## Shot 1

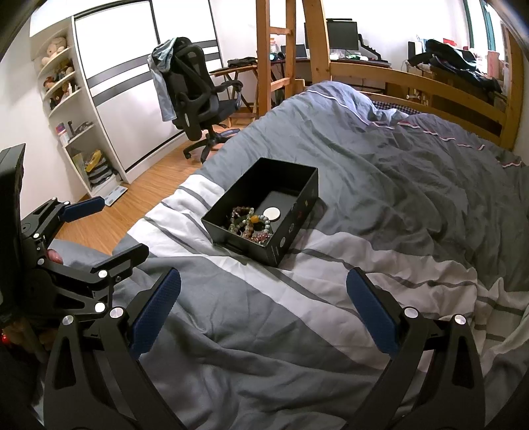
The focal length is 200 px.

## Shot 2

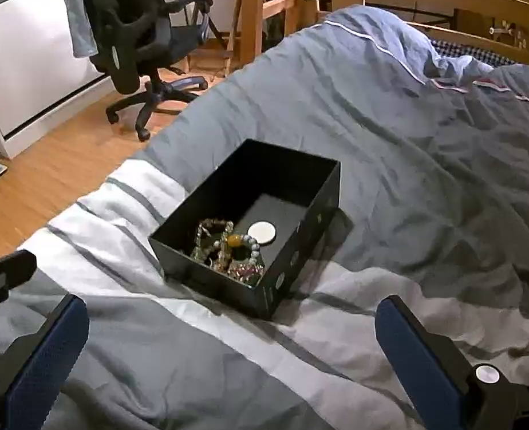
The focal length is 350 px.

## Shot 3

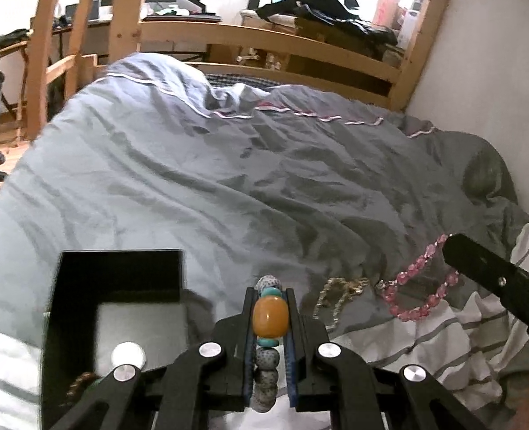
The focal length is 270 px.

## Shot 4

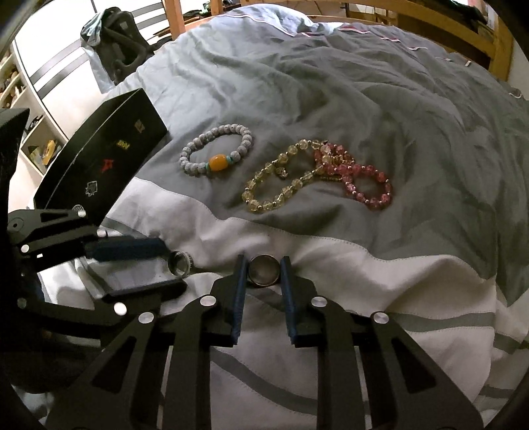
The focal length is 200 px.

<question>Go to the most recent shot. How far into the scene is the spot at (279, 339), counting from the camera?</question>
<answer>9 cm.</answer>
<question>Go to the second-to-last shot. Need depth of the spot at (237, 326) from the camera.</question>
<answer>Estimated at 9 cm.</answer>
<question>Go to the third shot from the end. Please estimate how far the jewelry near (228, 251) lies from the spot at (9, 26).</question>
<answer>199 cm or so.</answer>
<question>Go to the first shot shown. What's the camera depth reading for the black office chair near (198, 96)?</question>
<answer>Its depth is about 129 cm.</answer>
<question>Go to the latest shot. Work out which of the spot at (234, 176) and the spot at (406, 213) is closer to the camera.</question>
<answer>The nearer one is the spot at (406, 213).</answer>
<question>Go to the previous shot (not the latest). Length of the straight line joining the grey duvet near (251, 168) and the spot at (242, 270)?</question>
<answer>About 17 cm.</answer>
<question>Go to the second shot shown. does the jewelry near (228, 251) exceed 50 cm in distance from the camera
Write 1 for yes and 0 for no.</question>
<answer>0</answer>
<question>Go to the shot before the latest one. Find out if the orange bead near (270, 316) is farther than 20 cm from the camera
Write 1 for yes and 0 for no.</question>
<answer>0</answer>
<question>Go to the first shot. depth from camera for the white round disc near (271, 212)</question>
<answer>I'd say 36 cm.</answer>
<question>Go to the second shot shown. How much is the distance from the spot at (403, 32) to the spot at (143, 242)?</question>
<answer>roughly 68 cm</answer>
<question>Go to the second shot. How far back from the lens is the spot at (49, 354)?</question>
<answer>Estimated at 8 cm.</answer>
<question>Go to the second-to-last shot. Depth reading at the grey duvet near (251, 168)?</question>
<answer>Somewhere near 41 cm.</answer>
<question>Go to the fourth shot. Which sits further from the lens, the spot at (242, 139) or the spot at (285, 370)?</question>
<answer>The spot at (242, 139).</answer>
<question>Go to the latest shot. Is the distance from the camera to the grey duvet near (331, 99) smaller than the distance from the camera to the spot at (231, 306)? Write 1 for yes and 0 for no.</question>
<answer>0</answer>
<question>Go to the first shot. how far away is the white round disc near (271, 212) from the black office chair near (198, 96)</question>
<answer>Best guess: 137 cm.</answer>
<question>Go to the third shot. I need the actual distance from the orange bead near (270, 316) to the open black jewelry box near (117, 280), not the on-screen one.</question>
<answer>Close to 20 cm.</answer>
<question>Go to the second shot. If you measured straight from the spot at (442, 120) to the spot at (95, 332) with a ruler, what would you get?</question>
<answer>Somewhere around 54 cm.</answer>
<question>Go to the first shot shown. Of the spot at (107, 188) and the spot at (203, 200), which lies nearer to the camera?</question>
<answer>The spot at (203, 200) is nearer the lens.</answer>
